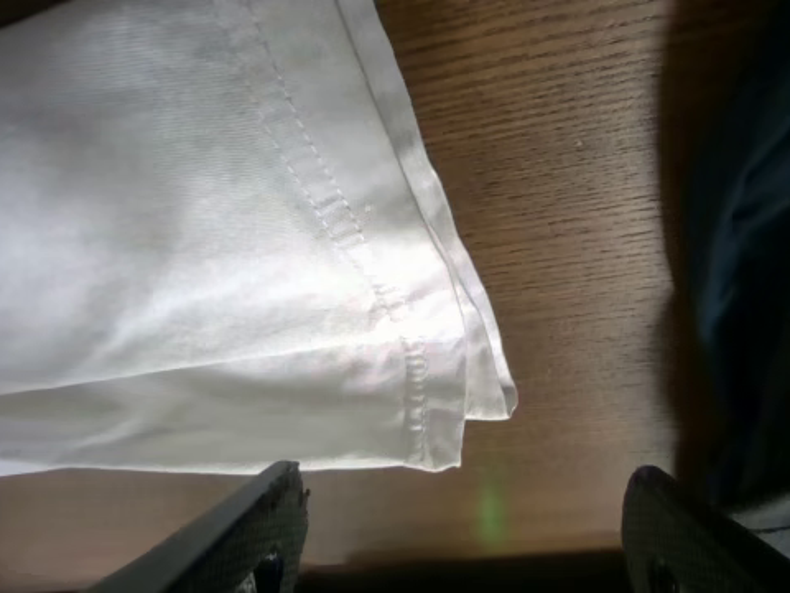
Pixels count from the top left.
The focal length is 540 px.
> Looking down the gripper's axis, how far ahead of the tips is the cloth seen at (218, 315)?
about 6 cm
> which way to nudge the arm for the cloth seen at (218, 315), left or right
left
